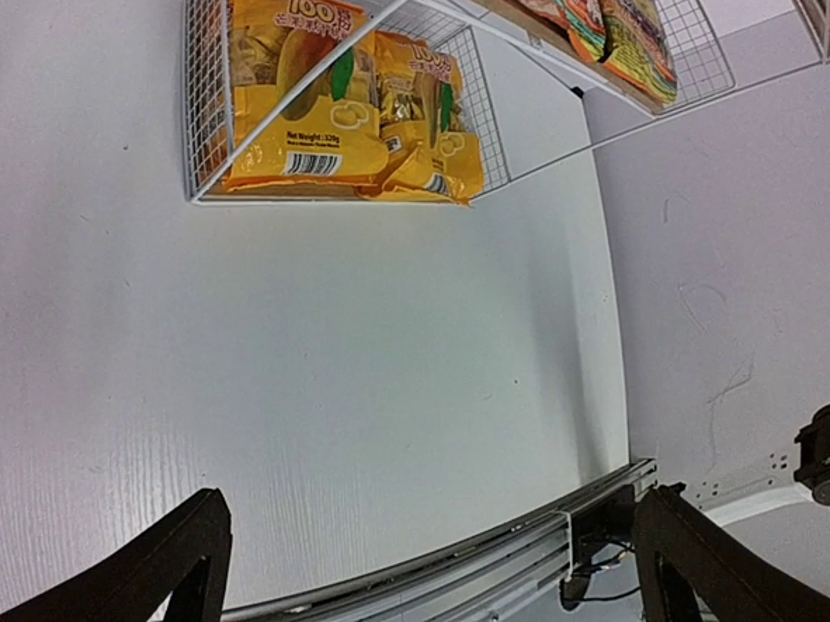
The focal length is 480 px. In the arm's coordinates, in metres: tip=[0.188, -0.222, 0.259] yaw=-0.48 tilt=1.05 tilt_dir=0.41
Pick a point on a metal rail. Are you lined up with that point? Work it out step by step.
Metal rail: pixel (462, 552)
Spot straight below the gripper: (142, 437)
Error right in the image ≈ 0.304 m
Error up in the image ≈ -0.117 m
Image right, in the arm's axes = (cos(yaw), sin(yaw)) = (cos(-0.48), sin(-0.48)) = (0.887, -0.462)
Image up, in the arm's axes = (-sin(yaw), cos(yaw)) = (0.462, 0.887)
Move = error right * image right + error up * image up = 0.304 * (0.887, -0.462) + (-0.117) * (0.462, 0.887) = (0.216, -0.244) m
Goal = tip + move = (0.188, -0.222) + (0.216, -0.244) = (0.404, -0.466) m
Distance to move = sqrt(0.216^2 + (-0.244)^2) = 0.326 m
Lined up (within 0.02 m)? 0.326 >= 0.02, so no
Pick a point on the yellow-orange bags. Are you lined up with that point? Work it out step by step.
Yellow-orange bags: pixel (316, 120)
Spot straight below the gripper: (142, 437)
Error right in the image ≈ 0.069 m
Error up in the image ≈ 0.224 m
Image right, in the arm's axes = (cos(yaw), sin(yaw)) = (cos(-0.48), sin(-0.48)) = (0.887, -0.462)
Image up, in the arm's axes = (-sin(yaw), cos(yaw)) = (0.462, 0.887)
Move = error right * image right + error up * image up = 0.069 * (0.887, -0.462) + 0.224 * (0.462, 0.887) = (0.165, 0.167) m
Goal = tip + move = (0.188, -0.222) + (0.165, 0.167) = (0.353, -0.055) m
Distance to move = sqrt(0.165^2 + 0.167^2) = 0.235 m
Lined up (within 0.02 m)? 0.235 >= 0.02, so no
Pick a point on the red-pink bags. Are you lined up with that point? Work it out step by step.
Red-pink bags: pixel (631, 18)
Spot straight below the gripper: (142, 437)
Error right in the image ≈ 0.150 m
Error up in the image ≈ 0.252 m
Image right, in the arm's axes = (cos(yaw), sin(yaw)) = (cos(-0.48), sin(-0.48)) = (0.887, -0.462)
Image up, in the arm's axes = (-sin(yaw), cos(yaw)) = (0.462, 0.887)
Move = error right * image right + error up * image up = 0.150 * (0.887, -0.462) + 0.252 * (0.462, 0.887) = (0.249, 0.154) m
Goal = tip + move = (0.188, -0.222) + (0.249, 0.154) = (0.437, -0.068) m
Distance to move = sqrt(0.249^2 + 0.154^2) = 0.293 m
Lined up (within 0.02 m)? 0.293 >= 0.02, so no
